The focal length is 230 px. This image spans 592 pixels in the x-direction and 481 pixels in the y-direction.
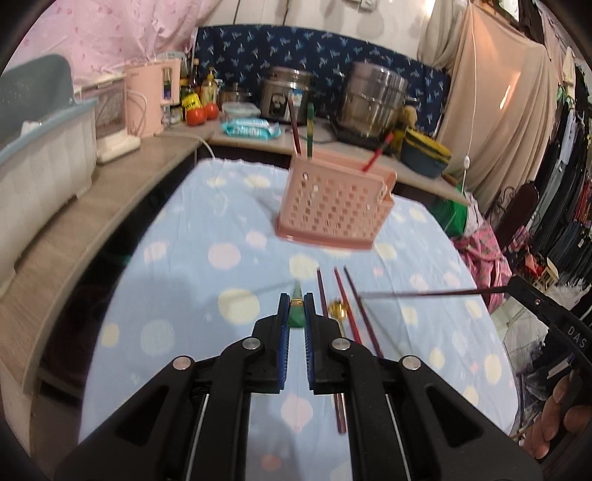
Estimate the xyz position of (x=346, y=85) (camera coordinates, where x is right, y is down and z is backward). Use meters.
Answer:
(0.208, -0.646, -0.778)

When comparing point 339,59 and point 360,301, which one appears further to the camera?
point 339,59

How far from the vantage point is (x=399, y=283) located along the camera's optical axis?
36.3 cm

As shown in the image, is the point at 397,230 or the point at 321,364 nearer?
the point at 321,364

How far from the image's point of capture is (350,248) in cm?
40.3

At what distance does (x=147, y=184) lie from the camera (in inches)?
14.05

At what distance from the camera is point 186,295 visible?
0.264m

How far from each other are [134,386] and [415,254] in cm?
52.6

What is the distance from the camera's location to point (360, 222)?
0.375m

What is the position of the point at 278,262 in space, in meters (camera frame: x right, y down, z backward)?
(-0.028, 0.034, -0.341)

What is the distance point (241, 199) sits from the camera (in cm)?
43.6

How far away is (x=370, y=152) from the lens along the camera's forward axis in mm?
865

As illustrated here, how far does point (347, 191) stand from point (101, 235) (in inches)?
14.85

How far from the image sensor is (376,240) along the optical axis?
0.443 metres

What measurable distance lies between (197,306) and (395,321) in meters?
0.277

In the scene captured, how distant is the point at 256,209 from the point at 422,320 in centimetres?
35.6

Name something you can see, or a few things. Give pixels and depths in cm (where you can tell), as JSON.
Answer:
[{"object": "gold spoon", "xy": [339, 309], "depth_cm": 28.9}, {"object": "wooden counter", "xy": [91, 207]}, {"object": "pink perforated basket", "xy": [333, 207], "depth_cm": 34.7}, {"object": "dark red chopstick", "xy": [425, 293], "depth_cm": 34.6}]

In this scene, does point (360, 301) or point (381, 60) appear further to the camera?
point (381, 60)
